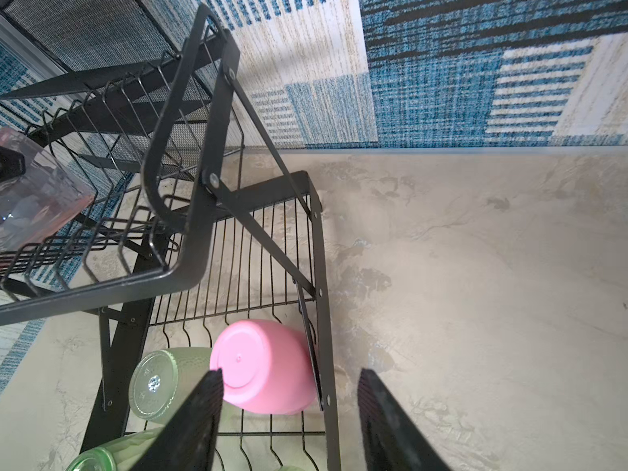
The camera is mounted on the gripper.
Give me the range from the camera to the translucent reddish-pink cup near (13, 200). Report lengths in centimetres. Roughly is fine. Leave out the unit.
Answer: 20
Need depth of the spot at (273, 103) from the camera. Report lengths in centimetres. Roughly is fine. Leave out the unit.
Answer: 45
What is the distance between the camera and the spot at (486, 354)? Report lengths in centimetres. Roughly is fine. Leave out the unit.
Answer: 28
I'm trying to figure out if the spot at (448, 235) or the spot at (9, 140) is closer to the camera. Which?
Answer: spot at (9, 140)
